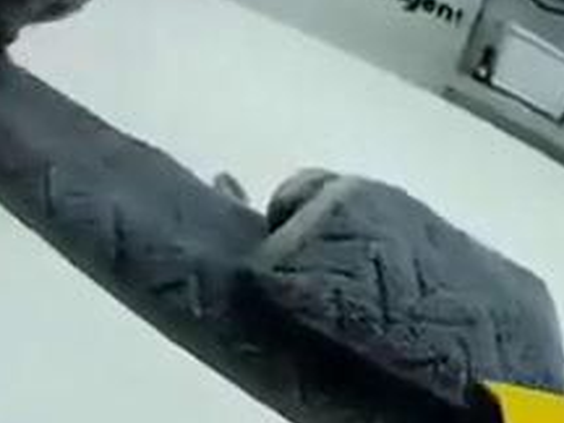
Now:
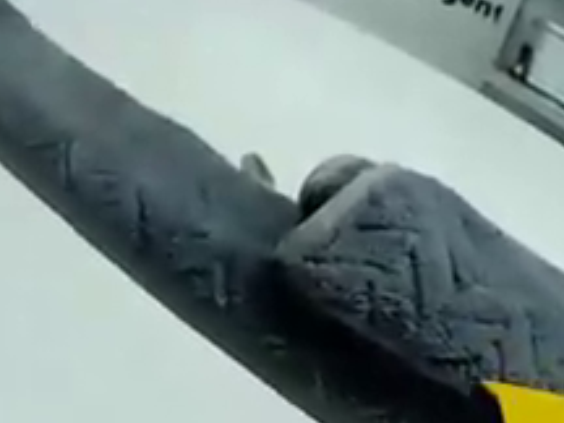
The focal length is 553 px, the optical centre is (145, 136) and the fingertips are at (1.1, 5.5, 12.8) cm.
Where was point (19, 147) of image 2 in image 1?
out of view
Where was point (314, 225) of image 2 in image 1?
[282, 237]
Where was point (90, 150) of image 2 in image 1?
[66, 173]
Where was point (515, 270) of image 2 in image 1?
[479, 271]
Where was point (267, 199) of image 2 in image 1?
[239, 215]
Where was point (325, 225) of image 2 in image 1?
[292, 237]
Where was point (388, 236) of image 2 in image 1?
[352, 245]
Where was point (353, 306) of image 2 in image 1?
[322, 313]
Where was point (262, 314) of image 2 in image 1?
[238, 324]
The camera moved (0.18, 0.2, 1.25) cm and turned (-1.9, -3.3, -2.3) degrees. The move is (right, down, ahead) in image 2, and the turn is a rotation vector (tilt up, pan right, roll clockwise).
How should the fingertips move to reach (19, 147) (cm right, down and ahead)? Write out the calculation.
Match in image 1: out of view, so can't triangulate
Depth by eye ≈ 26.1 cm
Right of the camera ≈ -6.1 cm
Down from the camera ≈ 0.5 cm
From the fingertips = (right, down, depth) - fingertips = (-6.1, 0.5, 26.1) - (1.1, 5.5, 12.8) = (-7.2, -5.0, 13.3) cm
Is that point where the fingertips would close? no
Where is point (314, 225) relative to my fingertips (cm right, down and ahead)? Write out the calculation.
Match in image 1: (282, 237)
Lens distortion: small
Without the rotation = (282, 237) rotated by (1.9, 3.3, 2.3) degrees = (312, 226)
Shift in x = 312 - 314 = -2 px, too small to triangulate
Depth by eye ≈ 20.1 cm
Right of the camera ≈ 6.4 cm
Down from the camera ≈ 3.4 cm
From the fingertips = (right, down, depth) - fingertips = (6.4, 3.4, 20.1) - (1.1, 5.5, 12.8) = (5.3, -2.1, 7.3) cm
Is that point where the fingertips would close? no
